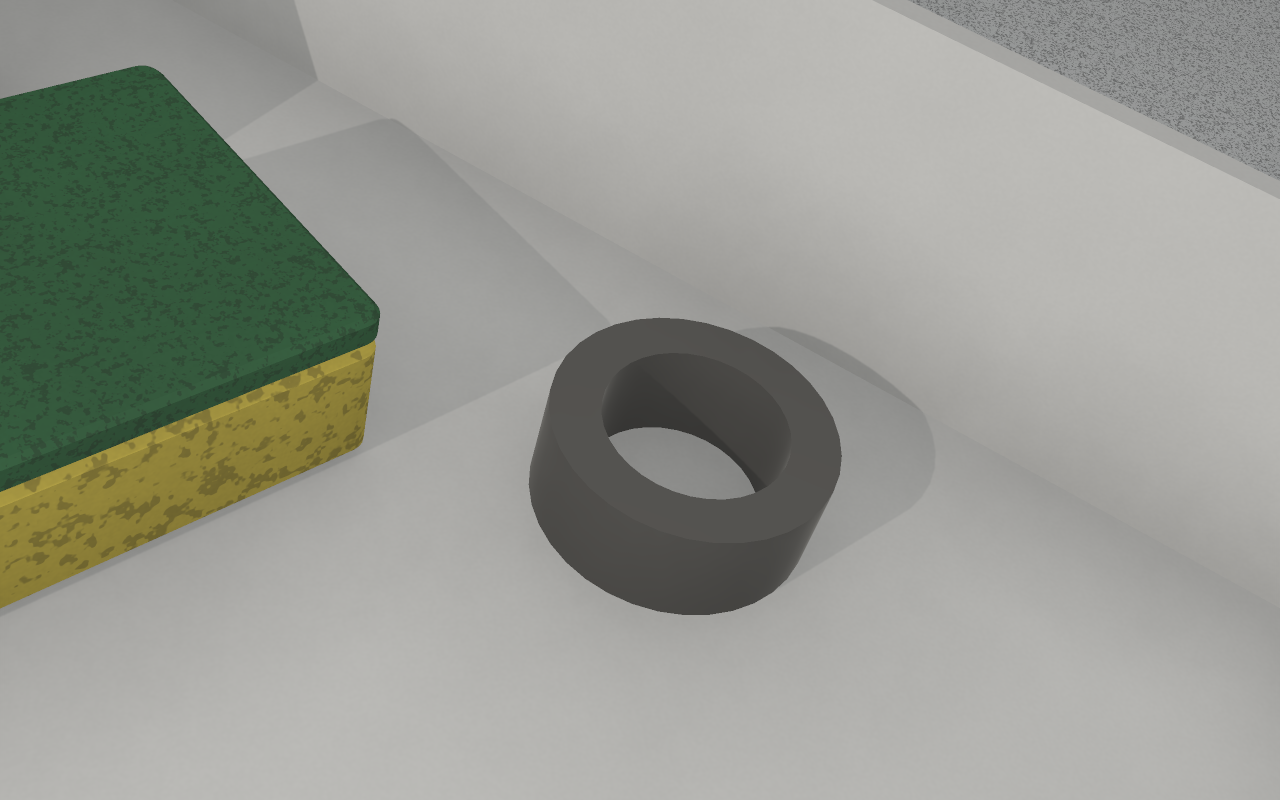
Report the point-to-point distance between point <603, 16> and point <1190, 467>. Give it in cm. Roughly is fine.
13 cm
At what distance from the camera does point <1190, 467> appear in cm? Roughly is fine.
26 cm
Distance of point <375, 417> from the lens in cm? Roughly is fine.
25 cm
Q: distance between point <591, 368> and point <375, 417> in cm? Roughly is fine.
4 cm
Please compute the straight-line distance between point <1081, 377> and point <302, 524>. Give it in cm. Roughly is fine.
14 cm
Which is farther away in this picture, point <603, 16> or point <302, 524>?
point <603, 16>
